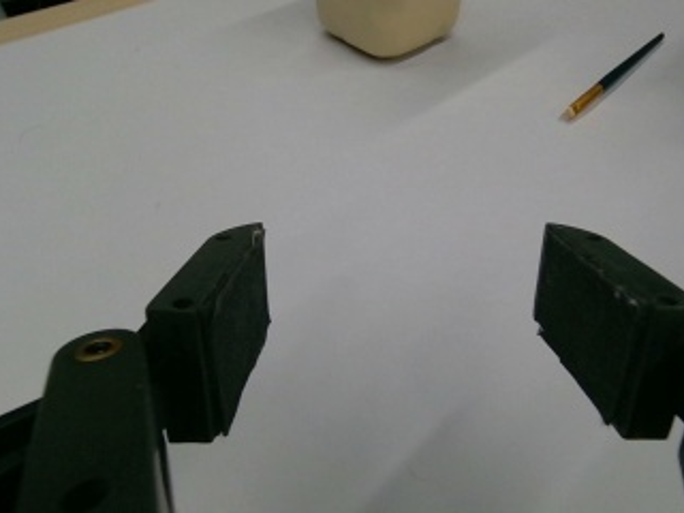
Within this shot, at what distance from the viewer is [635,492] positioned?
0.458ft

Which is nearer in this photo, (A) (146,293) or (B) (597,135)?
(A) (146,293)

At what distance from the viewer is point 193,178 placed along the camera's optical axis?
24.5 cm

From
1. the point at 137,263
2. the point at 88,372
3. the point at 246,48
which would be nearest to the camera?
the point at 88,372

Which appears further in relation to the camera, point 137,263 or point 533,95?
point 533,95

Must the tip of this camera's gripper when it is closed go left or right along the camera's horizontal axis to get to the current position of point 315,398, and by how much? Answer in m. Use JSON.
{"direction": "left", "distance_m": 0.027}

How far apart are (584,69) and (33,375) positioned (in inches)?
14.03

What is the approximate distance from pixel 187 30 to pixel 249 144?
15.6 centimetres

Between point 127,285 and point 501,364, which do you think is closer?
point 501,364

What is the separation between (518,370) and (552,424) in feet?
0.071

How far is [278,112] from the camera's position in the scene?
0.929ft

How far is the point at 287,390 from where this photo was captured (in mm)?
168

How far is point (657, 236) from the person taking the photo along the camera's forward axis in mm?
209

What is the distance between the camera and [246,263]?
92 mm

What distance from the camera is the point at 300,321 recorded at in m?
0.186

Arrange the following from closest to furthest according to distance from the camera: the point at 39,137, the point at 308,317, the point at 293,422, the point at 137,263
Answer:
1. the point at 293,422
2. the point at 308,317
3. the point at 137,263
4. the point at 39,137

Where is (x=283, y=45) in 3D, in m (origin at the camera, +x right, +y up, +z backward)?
(-0.042, 0.152, -0.338)

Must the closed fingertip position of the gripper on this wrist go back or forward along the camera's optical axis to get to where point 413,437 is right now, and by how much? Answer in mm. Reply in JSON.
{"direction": "forward", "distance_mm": 44}

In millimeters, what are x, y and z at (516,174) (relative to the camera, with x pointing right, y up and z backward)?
(92, 44, -240)

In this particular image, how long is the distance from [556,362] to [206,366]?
0.141 meters

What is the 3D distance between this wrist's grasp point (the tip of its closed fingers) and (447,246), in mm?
103

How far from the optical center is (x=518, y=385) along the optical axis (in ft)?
0.540

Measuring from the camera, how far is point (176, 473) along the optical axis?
15.0 centimetres

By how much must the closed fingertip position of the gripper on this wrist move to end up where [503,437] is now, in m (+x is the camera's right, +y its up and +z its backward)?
(0.037, -0.059, -0.042)

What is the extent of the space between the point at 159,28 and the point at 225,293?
353 mm

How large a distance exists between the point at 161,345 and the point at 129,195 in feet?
0.607

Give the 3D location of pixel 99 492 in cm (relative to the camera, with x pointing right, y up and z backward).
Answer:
(-2.7, -2.6, -5.3)
